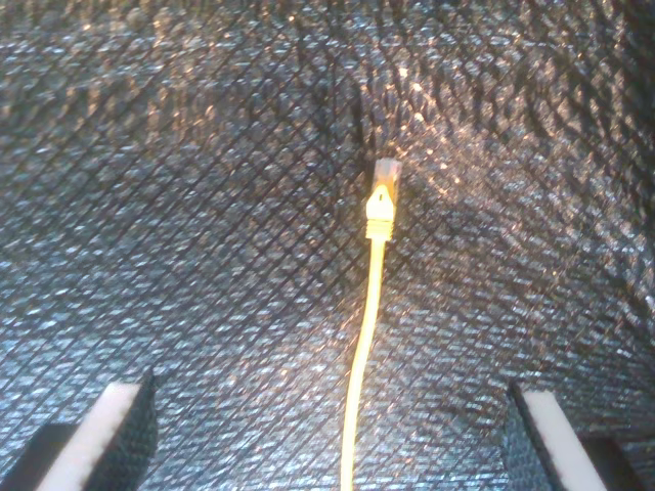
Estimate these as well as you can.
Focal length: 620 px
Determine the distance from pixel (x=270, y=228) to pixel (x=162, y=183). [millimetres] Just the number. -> 54
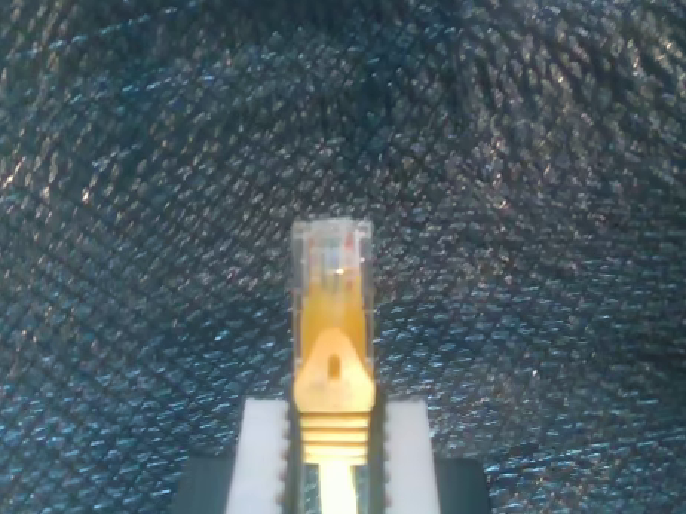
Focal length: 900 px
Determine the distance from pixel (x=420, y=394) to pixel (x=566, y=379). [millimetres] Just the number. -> 68
